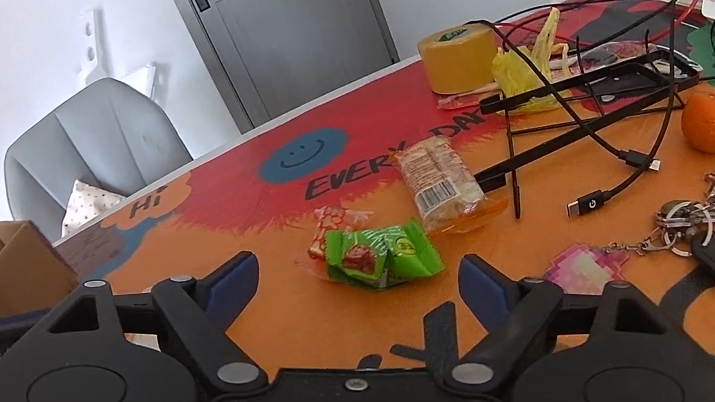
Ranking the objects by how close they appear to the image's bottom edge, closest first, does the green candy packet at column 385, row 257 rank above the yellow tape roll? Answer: yes
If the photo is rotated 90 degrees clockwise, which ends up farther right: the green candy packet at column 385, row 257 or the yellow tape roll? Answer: the yellow tape roll
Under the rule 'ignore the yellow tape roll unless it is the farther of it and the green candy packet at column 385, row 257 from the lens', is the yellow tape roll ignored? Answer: no
